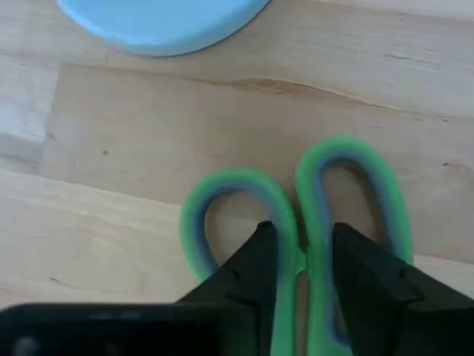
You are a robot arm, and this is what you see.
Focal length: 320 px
Query: Sideways, where's the green-handled scissors at pixel x=289, y=216 compared to the fingertips in centimetres?
Result: 0.2 left
